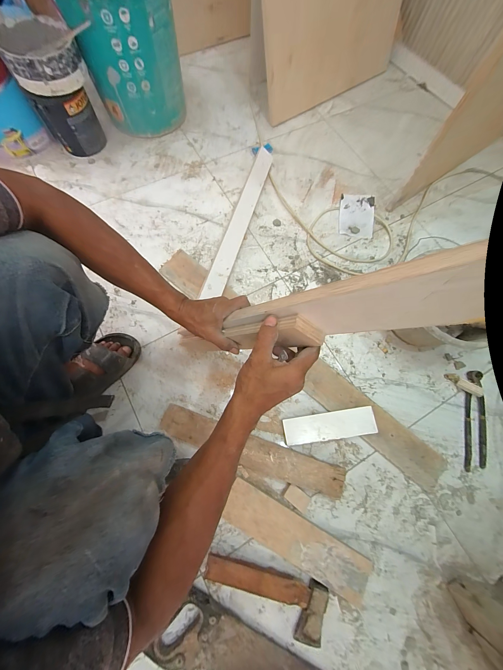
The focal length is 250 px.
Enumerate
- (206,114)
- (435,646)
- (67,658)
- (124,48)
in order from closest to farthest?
(67,658) < (435,646) < (124,48) < (206,114)

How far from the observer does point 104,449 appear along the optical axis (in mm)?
217

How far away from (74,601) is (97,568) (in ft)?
0.072

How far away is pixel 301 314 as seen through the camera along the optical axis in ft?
0.930

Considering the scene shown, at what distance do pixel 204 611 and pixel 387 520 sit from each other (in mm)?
407

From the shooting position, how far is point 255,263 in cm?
72.1

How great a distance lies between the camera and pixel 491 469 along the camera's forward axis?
56.7 cm

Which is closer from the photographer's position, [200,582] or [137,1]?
[200,582]

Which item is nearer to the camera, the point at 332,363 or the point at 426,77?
the point at 332,363

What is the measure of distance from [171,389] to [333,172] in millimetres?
864

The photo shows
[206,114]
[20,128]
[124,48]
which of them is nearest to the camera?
[124,48]

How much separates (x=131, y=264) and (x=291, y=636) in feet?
2.380

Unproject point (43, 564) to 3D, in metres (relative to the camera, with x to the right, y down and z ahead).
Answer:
(-0.133, 0.147, 0.157)

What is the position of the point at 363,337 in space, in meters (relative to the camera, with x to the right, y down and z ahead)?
(0.303, 0.007, 0.664)

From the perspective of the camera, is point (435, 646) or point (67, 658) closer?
point (67, 658)

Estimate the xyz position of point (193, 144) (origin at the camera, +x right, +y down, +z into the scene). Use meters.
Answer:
(-0.199, -0.656, 0.845)

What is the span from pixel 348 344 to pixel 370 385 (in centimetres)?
11.6

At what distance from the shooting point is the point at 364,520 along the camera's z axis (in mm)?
535

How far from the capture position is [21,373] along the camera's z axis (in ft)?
0.977

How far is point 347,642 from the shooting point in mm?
469

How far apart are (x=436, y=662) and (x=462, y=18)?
70.63 inches

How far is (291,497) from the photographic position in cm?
52.4

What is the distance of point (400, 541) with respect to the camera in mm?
524
